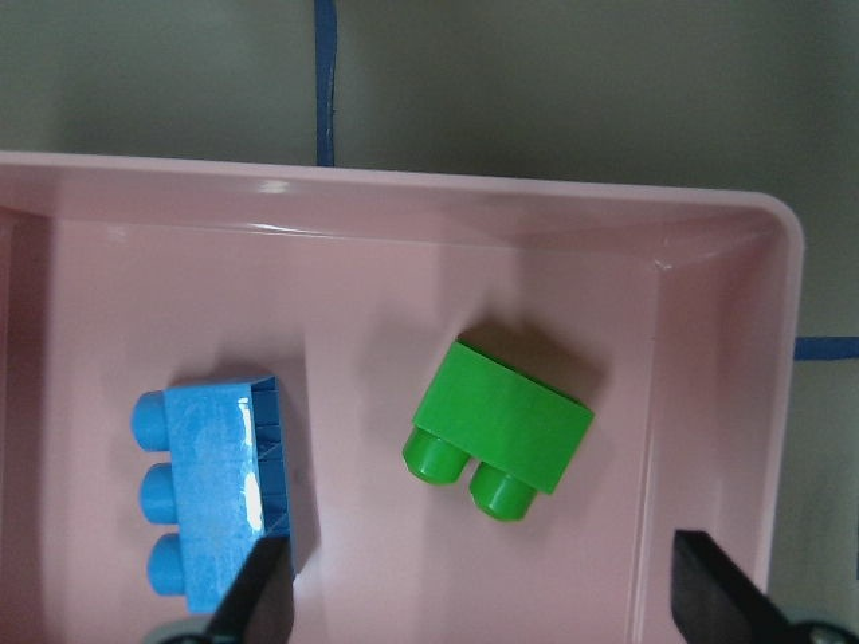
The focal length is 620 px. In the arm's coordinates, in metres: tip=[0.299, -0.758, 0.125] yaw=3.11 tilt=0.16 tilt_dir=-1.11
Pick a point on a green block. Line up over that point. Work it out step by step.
Green block: pixel (485, 412)
Going straight down, the gripper lands at: (480, 470)
Error right in the image ~ 0.003 m
Error up in the image ~ 0.024 m
Image right, in the arm's axes = (cos(yaw), sin(yaw)) = (cos(3.11), sin(3.11)) = (-1.000, 0.032)
Image up, in the arm's axes = (-sin(yaw), cos(yaw)) = (-0.032, -1.000)
Move = error right * image right + error up * image up = 0.003 * (-1.000, 0.032) + 0.024 * (-0.032, -1.000) = (-0.004, -0.024) m
New position = tip + move = (0.299, -0.758) + (-0.004, -0.024) = (0.295, -0.782) m
Length of the move = sqrt((-0.004)**2 + (-0.024)**2) = 0.024 m
Lined up before the move (within 0.02 m)? 0.024 >= 0.02, so no
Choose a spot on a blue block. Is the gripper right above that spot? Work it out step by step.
Blue block: pixel (219, 489)
Going straight down, the gripper lands at: (480, 470)
Error right in the image ~ -0.105 m
Error up in the image ~ -0.004 m
Image right, in the arm's axes = (cos(yaw), sin(yaw)) = (cos(3.11), sin(3.11)) = (-1.000, 0.032)
Image up, in the arm's axes = (-sin(yaw), cos(yaw)) = (-0.032, -1.000)
Move = error right * image right + error up * image up = -0.105 * (-1.000, 0.032) + (-0.004) * (-0.032, -1.000) = (0.105, 0.001) m
New position = tip + move = (0.299, -0.758) + (0.105, 0.001) = (0.404, -0.757) m
Length of the move = sqrt(0.105**2 + 0.001**2) = 0.105 m
Lined up (within 0.02 m)? 0.105 >= 0.02, so no
